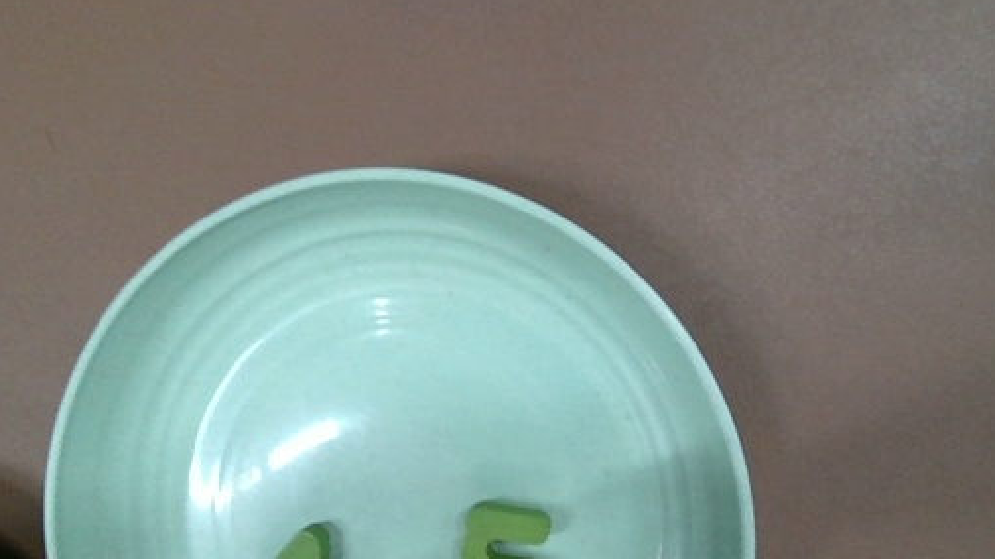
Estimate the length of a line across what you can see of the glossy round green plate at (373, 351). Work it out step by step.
Real size ≈ 19.1 cm
Opposite edges: (50, 461), (740, 448)
Apparent size = √((740 − 50)² + (461 − 448)²) = 690 px
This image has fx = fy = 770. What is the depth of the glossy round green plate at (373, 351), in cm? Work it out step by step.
Depth = focal length × real size / apparent size = 770 × 19.1 / 690 = 21.3 cm
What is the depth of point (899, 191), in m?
0.207
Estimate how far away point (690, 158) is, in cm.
21.5
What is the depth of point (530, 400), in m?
0.219
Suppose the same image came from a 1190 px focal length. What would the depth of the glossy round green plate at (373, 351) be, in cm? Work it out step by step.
Depth = focal length × real size / apparent size = 1190 × 19.1 / 690 = 32.9 cm
